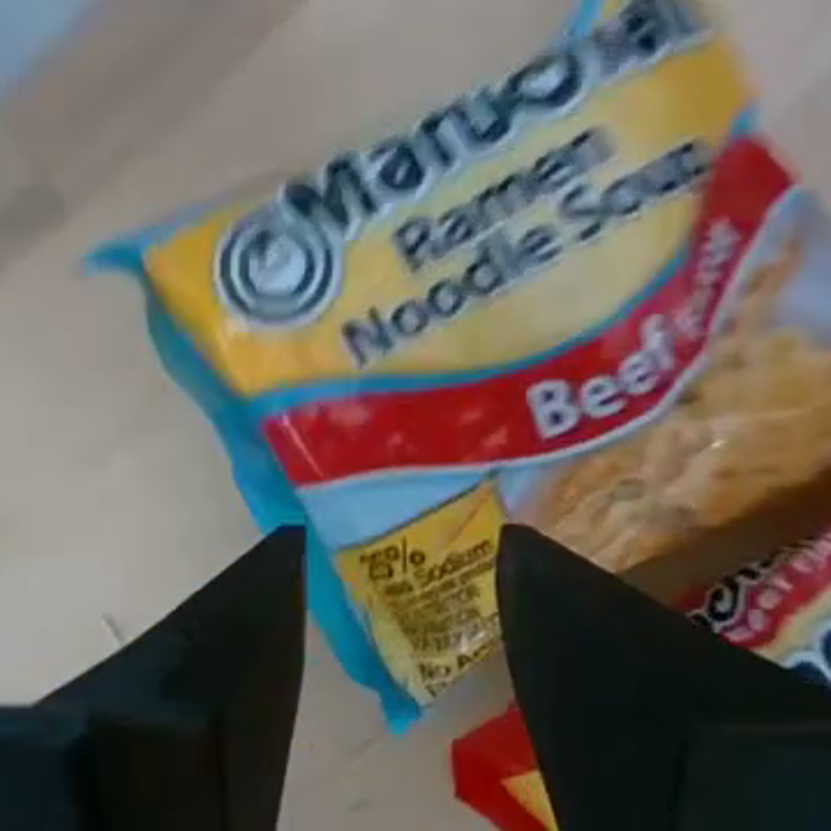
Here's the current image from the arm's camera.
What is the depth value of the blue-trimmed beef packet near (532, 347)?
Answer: By my estimate, the blue-trimmed beef packet near (532, 347) is 136 millimetres from the camera.
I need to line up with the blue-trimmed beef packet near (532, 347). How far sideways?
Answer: The left/right gap between the gripper fingers and the blue-trimmed beef packet near (532, 347) measures 26 millimetres to the right.
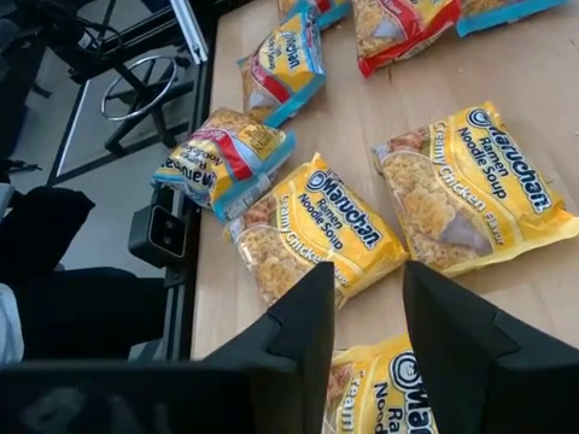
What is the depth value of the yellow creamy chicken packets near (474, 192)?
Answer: By my estimate, the yellow creamy chicken packets near (474, 192) are 281 millimetres from the camera.
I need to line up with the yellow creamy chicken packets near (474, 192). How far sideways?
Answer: The left/right gap between the gripper fingers and the yellow creamy chicken packets near (474, 192) measures 89 millimetres to the right.
